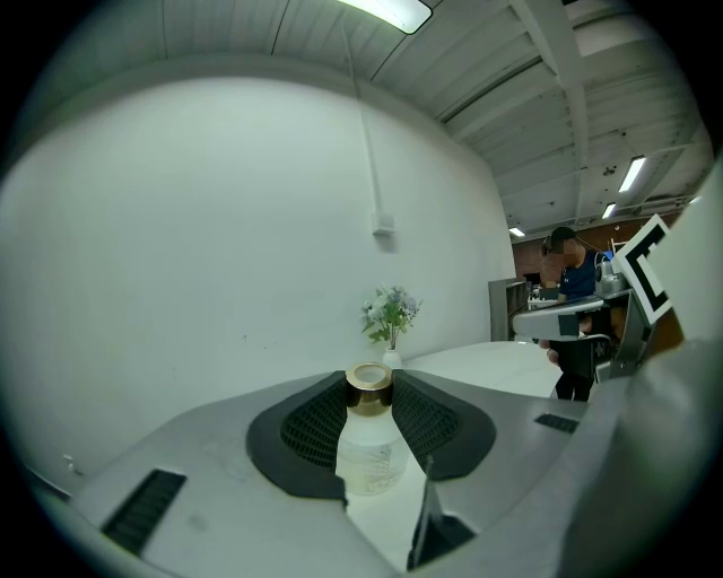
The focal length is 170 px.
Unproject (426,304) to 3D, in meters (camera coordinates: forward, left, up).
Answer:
(0.769, -0.293, -0.074)

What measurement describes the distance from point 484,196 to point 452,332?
1.39 metres

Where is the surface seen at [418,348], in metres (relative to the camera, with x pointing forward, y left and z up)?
(0.726, -0.246, -0.270)

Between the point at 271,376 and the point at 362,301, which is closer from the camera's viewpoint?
the point at 271,376

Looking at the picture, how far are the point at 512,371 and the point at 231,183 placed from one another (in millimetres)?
1082

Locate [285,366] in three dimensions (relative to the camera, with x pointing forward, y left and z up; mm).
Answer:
(465, 238, -237)

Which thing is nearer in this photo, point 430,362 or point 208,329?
point 208,329

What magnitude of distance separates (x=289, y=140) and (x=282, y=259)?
484 mm

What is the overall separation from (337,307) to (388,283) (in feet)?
0.75

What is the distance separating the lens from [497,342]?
66.6 centimetres

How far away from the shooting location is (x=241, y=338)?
0.41m

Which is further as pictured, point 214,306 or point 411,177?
point 411,177

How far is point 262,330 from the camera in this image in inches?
17.55

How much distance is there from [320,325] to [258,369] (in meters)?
0.23

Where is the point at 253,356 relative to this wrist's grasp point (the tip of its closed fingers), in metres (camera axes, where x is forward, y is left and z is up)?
(0.315, 0.327, -0.143)

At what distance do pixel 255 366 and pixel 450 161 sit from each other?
168.9 cm

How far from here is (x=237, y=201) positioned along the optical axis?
0.42m

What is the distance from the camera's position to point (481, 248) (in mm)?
1136

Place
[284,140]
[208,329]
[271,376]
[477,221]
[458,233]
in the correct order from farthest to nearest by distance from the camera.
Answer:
1. [477,221]
2. [458,233]
3. [284,140]
4. [271,376]
5. [208,329]

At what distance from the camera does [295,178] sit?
1.689ft

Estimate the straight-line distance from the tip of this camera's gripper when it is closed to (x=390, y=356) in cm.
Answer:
41.9

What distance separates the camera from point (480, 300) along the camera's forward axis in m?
1.05

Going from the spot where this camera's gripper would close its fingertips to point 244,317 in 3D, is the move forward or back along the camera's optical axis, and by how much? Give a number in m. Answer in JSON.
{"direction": "forward", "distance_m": 0.314}

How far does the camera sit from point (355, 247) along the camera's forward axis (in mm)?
610

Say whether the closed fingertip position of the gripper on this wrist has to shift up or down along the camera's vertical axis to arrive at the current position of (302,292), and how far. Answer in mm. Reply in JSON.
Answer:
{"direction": "up", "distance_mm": 39}

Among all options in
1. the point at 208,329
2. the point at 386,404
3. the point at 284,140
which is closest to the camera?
the point at 386,404

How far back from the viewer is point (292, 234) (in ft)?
1.66
